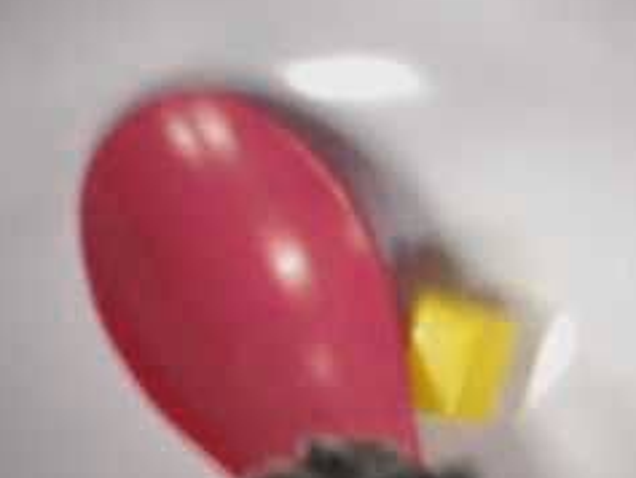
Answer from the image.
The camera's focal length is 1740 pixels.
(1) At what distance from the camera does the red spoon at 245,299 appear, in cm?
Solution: Around 24.5 centimeters.
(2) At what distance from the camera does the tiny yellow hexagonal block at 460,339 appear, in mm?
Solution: It's roughly 238 millimeters from the lens.
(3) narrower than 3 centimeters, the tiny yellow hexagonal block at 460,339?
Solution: Yes
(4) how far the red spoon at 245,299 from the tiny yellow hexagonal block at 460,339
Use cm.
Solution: Approximately 3.1 centimeters.
